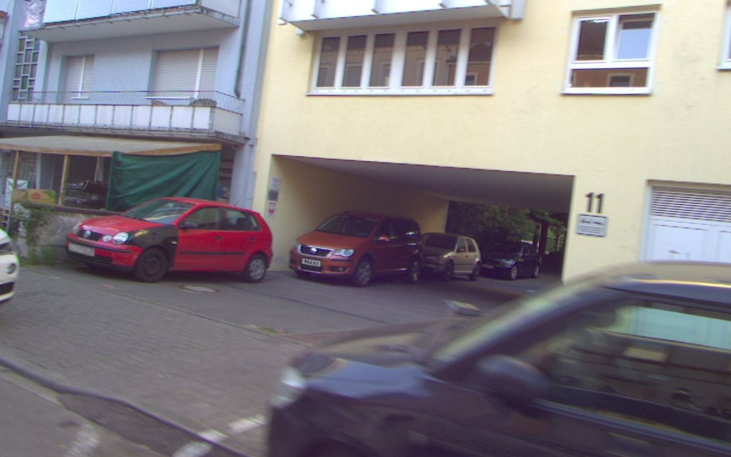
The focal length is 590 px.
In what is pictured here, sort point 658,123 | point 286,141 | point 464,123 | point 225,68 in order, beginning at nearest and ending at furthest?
point 658,123
point 464,123
point 286,141
point 225,68

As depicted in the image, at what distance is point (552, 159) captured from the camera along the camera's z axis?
1002 cm

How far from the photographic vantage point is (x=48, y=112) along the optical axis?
56.4 feet

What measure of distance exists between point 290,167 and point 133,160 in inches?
145

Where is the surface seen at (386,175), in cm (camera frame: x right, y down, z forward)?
(52, -127, 1463)

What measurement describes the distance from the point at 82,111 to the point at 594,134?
13.3 meters

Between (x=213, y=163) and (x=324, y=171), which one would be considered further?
(x=324, y=171)

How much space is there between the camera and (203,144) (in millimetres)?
13901

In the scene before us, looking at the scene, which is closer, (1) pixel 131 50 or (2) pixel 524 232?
(1) pixel 131 50

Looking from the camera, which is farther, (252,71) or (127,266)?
(252,71)

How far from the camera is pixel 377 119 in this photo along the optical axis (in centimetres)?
1214

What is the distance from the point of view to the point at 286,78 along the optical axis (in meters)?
13.6

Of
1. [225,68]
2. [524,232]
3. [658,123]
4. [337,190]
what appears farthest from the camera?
[524,232]

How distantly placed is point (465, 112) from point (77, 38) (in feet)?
42.8

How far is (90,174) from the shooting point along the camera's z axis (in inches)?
820

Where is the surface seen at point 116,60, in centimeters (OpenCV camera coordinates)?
(-712, -464, 1724)

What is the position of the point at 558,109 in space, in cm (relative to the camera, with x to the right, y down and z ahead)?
(336, -200, 1001)

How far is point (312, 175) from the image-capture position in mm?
15005

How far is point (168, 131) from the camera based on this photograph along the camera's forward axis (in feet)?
46.5

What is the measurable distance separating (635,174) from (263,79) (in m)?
8.74

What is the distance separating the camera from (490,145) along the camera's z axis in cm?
1068

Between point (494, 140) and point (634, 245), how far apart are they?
9.98 feet

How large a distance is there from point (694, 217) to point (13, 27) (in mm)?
21622
